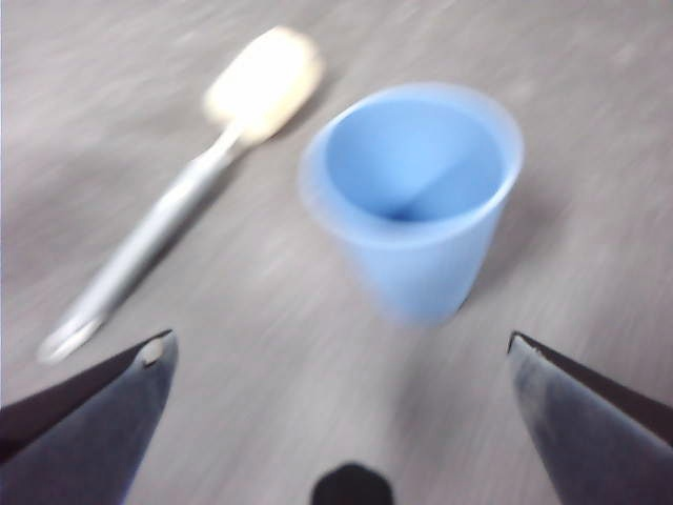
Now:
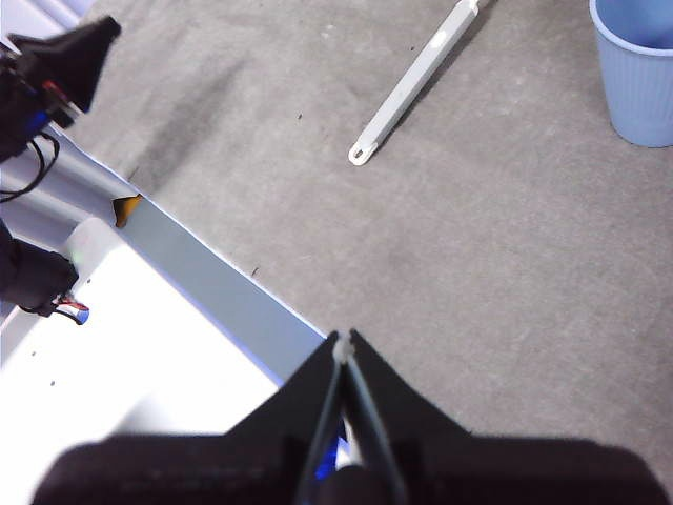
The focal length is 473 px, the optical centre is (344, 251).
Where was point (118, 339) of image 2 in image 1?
out of view
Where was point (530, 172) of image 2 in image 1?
[287, 361]
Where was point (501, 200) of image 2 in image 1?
[251, 403]
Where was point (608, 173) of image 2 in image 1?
[375, 360]
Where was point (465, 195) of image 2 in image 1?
[206, 397]
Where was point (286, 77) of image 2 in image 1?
out of view
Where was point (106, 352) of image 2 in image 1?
out of view
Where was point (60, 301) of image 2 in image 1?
out of view
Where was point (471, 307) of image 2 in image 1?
out of view
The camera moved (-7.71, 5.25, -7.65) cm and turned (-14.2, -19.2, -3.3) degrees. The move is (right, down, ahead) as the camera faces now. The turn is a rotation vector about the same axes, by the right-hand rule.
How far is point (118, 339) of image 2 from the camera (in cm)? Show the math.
Same point in image 1: out of view, so can't triangulate
Estimated depth ≈ 44.8 cm
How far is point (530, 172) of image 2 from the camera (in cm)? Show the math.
Same point in image 1: (287, 361)
Lens distortion: small
Without the rotation = (287, 361) rotated by (14.2, 19.2, 3.3) degrees = (445, 243)
Shift in x = 445 - 530 = -85 px
Pixels from centre = 445 - 344 = 101 px
Depth = (focal length × move right - pixels from centre × move ahead) / shift = (473 × (-7.71) - 101 × (-7.65)) / (-85) = (-3646.83 - (-772.65)) / (-85) = -2874.18 / (-85) = 33.8 cm
